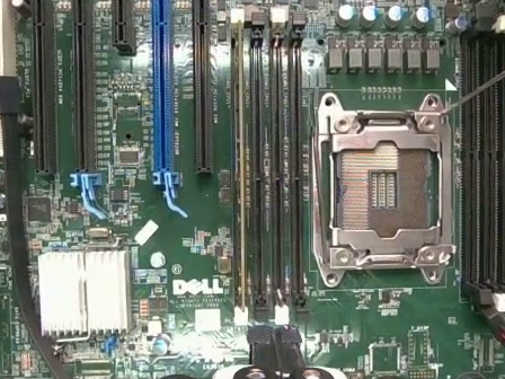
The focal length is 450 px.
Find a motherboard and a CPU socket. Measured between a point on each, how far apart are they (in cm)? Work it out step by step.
Motherboard: at (249, 152), depth ≈ 23.5 cm
CPU socket: at (381, 164), depth ≈ 23.8 cm
Gap in the image plane ≈ 7.1 cm
Depth gap = 23.8 - 23.5 = 0.3 cm
Straight-line distance = √(gap in the image plane² + depth gap²) = √(7.1² + 0.3²) = 7.1 cm
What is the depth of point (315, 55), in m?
0.24
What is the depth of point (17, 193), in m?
0.22
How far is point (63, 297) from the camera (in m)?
0.23
